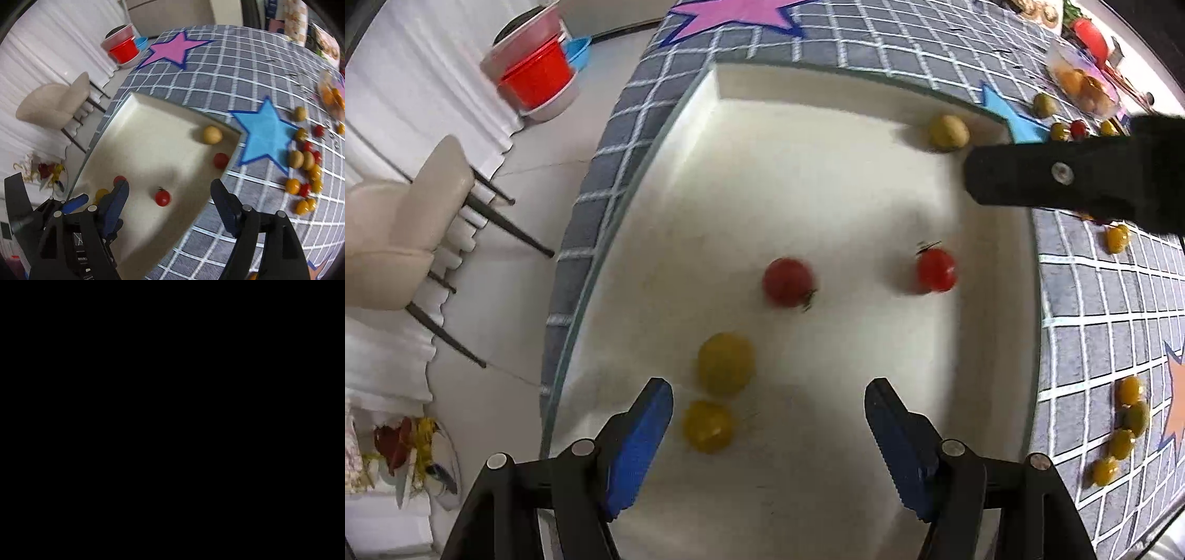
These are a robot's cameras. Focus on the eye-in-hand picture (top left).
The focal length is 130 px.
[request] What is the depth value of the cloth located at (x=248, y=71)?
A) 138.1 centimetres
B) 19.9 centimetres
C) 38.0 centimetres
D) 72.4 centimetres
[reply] B)
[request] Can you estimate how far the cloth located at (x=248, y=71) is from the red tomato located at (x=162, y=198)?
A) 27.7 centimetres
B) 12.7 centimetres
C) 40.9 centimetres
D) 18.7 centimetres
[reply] A)
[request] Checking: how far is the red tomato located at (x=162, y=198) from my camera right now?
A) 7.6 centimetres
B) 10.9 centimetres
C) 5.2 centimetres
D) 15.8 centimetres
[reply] D)
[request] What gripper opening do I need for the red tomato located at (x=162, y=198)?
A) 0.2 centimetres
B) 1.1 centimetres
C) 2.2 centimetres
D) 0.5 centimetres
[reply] C)
